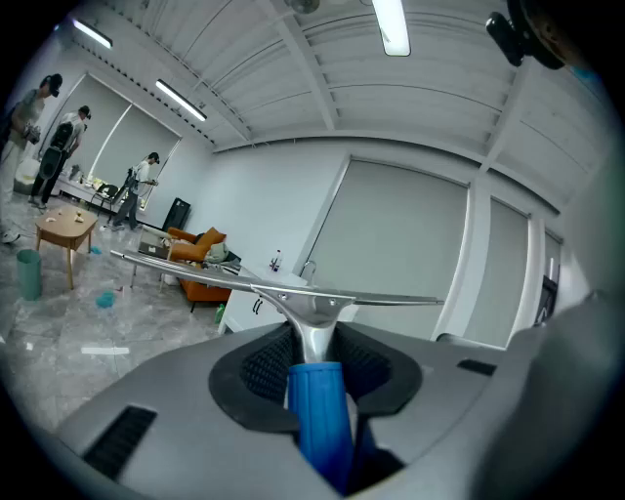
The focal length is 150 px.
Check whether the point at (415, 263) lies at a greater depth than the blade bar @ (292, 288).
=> yes
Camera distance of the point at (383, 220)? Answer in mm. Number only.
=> 1536
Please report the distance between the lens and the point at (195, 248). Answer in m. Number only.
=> 1.709
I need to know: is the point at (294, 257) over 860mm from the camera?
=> yes
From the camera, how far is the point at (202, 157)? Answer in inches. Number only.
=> 127.5
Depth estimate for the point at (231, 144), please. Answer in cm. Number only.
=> 289.2
